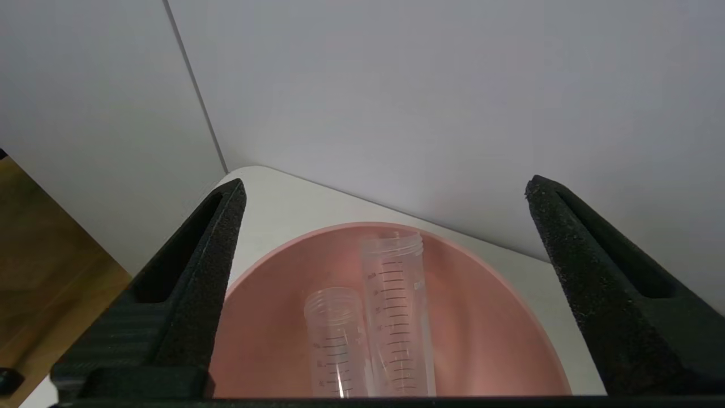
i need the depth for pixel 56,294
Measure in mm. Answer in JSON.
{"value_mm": 1045}
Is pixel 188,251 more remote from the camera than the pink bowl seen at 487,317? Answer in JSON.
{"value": false}
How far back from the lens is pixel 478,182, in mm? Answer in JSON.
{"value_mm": 236}
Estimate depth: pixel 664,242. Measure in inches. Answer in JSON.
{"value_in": 8.5}
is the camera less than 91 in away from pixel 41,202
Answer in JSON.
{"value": true}
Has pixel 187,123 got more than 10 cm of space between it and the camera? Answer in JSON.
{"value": true}
